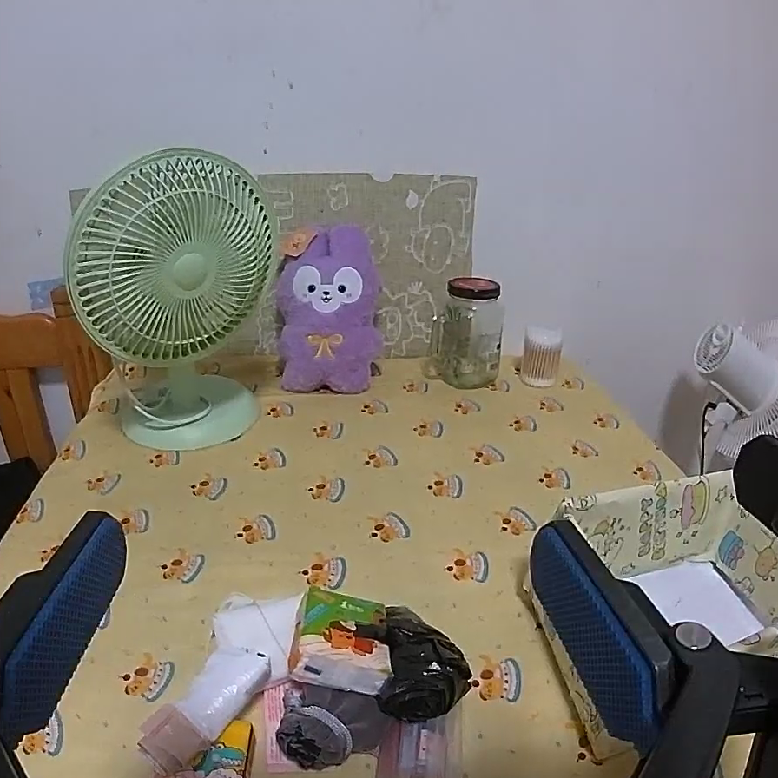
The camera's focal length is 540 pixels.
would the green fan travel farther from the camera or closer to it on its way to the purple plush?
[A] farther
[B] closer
[A]
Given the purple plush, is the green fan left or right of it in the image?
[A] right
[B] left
[B]
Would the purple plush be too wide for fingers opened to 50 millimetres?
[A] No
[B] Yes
[B]
